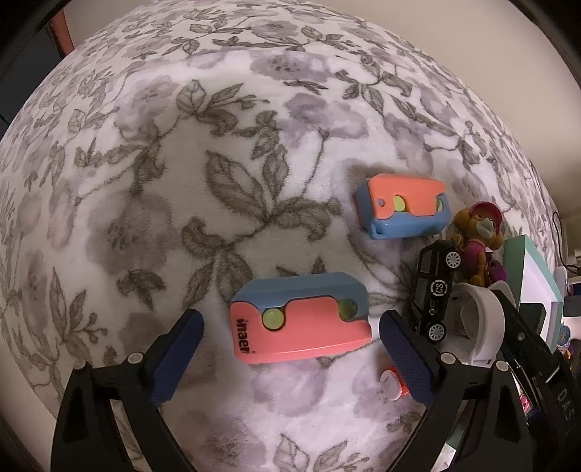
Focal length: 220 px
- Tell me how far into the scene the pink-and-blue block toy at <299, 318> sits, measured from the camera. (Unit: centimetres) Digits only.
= 10.0
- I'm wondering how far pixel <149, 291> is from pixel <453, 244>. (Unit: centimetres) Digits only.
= 18.1
